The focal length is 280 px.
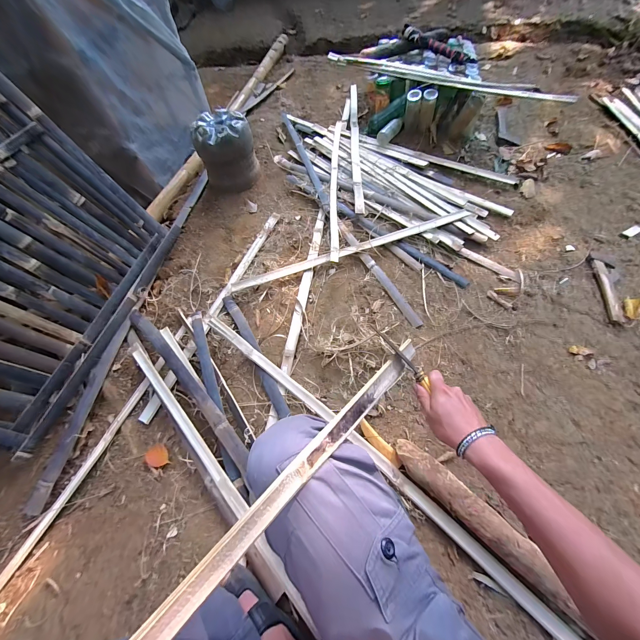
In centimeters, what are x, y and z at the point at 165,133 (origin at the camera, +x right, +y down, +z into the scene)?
(-79.2, -95.7, 142.9)

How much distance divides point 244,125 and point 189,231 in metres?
0.49

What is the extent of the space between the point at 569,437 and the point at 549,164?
46.00 inches

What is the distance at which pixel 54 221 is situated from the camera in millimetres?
895

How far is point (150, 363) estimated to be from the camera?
34.27 inches

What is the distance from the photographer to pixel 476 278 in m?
0.94

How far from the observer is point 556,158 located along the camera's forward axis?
48.51 inches

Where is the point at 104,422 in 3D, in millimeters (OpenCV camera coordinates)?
(-668, 317, 865)

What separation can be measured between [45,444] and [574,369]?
1.52m

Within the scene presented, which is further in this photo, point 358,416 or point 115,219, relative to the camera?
point 115,219

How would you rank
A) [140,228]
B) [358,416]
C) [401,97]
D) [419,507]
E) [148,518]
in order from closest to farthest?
[358,416] < [419,507] < [148,518] < [140,228] < [401,97]

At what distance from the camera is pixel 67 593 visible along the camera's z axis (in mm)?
638

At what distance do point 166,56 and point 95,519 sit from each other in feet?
6.57

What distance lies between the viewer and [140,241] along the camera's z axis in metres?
1.09

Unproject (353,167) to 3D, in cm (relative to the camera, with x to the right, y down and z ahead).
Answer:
(14.7, -66.5, 121.5)

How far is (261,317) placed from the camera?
3.143 feet

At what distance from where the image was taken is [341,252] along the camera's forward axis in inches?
39.19

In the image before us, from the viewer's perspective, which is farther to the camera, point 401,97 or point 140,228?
point 401,97

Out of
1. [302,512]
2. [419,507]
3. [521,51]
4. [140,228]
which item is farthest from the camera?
[521,51]

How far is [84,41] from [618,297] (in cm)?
199.1

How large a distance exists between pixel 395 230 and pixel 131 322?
1016mm

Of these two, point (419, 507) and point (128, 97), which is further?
point (128, 97)

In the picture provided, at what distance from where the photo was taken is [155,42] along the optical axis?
134.2cm
